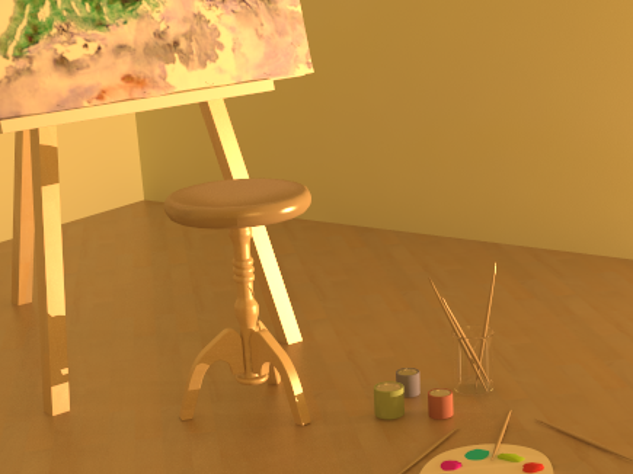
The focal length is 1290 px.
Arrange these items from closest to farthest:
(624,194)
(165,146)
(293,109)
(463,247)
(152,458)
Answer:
(152,458), (624,194), (463,247), (293,109), (165,146)

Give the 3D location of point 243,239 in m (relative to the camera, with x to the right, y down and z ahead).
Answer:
(-0.17, 0.01, 3.09)

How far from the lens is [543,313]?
383 cm

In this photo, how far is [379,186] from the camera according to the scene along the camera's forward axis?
4909 millimetres

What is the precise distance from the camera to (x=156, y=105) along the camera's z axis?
11.0ft

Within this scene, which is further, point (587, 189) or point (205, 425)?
point (587, 189)

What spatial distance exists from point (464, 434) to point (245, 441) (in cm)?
52

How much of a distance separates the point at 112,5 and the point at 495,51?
5.29 ft

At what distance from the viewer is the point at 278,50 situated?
3615 mm

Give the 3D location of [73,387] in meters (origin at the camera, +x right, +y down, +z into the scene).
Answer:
(-0.65, 0.40, 3.44)

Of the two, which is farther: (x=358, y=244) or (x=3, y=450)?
(x=358, y=244)

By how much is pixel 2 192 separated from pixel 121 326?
137 centimetres

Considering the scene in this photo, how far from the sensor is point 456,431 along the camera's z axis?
3.00m

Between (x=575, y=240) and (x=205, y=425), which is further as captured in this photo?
(x=575, y=240)

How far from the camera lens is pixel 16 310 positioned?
417 cm

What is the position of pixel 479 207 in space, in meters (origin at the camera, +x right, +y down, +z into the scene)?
(0.59, -0.11, 4.66)

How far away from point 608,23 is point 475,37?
1.64 feet

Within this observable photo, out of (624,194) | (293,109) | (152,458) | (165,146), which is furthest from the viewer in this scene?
(165,146)

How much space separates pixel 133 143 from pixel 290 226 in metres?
0.94

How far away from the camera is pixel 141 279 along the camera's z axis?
444cm

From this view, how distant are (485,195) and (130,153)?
5.64ft

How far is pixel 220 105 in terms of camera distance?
11.7 feet

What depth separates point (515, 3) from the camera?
439 cm
